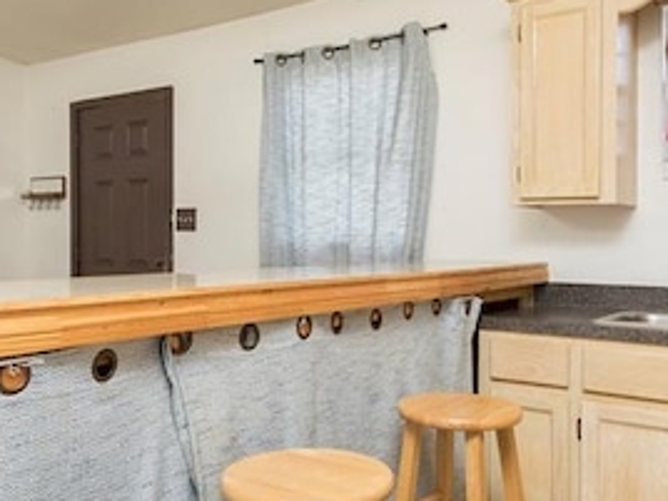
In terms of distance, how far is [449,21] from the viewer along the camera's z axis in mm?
3052

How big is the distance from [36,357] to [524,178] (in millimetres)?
1961

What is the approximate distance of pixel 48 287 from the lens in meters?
1.29

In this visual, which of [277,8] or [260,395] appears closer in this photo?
[260,395]

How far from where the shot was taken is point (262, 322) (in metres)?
1.51

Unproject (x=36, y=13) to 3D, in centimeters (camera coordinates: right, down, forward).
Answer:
(-172, -136, 385)

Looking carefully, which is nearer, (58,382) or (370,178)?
(58,382)

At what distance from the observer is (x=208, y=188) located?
393 centimetres

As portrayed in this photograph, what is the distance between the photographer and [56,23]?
3.98 m

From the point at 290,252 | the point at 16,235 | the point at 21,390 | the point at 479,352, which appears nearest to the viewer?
the point at 21,390

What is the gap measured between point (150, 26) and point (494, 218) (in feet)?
7.61

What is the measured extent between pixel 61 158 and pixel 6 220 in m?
0.61

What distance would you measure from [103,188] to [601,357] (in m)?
3.37

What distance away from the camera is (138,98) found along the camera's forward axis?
4.20 m

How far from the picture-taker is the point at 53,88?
465cm

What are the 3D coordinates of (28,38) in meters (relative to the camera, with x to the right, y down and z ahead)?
(-1.95, -1.35, 4.25)

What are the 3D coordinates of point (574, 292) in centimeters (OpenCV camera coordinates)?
(95, 17, 278)

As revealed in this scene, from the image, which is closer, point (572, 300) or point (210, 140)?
point (572, 300)

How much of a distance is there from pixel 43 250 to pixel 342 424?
365cm

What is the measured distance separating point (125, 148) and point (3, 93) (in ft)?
3.69

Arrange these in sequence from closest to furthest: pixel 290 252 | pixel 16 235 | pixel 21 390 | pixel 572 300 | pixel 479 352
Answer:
1. pixel 21 390
2. pixel 479 352
3. pixel 572 300
4. pixel 290 252
5. pixel 16 235

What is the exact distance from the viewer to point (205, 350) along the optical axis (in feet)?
4.67

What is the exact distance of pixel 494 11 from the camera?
2.93 metres
